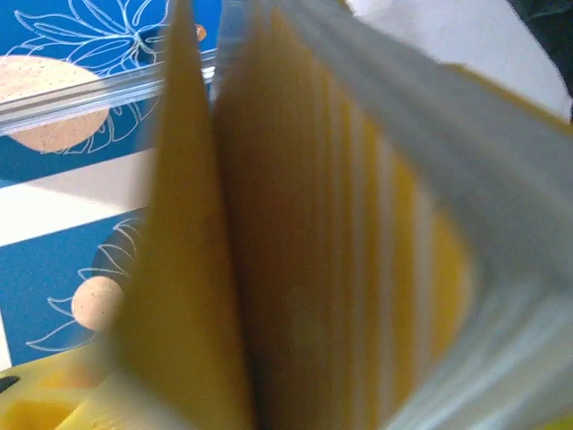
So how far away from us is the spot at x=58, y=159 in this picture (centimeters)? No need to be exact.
~64 cm
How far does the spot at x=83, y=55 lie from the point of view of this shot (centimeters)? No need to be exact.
~57 cm
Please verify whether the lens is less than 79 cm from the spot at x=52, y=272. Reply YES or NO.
YES
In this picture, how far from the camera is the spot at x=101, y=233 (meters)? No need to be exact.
~0.64 m
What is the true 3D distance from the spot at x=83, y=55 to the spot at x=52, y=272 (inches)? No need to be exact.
~15 in
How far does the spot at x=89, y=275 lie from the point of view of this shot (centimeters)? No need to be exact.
~63 cm
